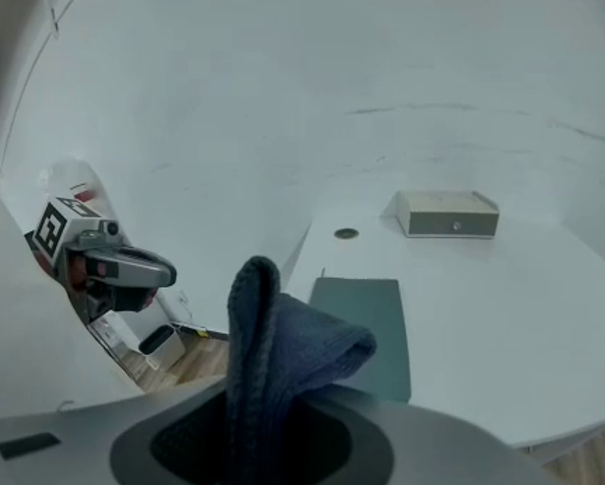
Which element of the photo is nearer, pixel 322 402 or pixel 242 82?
pixel 322 402

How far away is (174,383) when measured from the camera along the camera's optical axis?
2.762 feet

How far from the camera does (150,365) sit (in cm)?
86.5

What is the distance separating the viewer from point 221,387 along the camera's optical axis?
7.1 centimetres

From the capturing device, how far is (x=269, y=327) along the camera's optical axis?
8.1 centimetres

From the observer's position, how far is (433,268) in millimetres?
395

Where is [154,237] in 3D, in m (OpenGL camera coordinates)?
(-0.690, 0.041, -0.849)

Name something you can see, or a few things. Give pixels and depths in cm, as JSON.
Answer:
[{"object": "dark blue cloth", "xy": [268, 366], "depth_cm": 7.4}]

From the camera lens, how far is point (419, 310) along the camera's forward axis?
1.005 feet

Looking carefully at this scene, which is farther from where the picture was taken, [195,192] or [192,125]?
[195,192]

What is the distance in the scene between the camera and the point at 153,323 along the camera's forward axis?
1.000m

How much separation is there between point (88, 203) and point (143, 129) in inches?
19.44

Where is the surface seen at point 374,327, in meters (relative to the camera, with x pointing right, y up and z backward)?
(0.103, -0.113, -0.279)

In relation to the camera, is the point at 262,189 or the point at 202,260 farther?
the point at 202,260

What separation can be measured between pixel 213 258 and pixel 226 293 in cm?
19.4

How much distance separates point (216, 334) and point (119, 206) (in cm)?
88.6

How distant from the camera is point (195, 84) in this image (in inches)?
21.22

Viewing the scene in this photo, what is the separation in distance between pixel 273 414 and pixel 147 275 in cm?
19.7
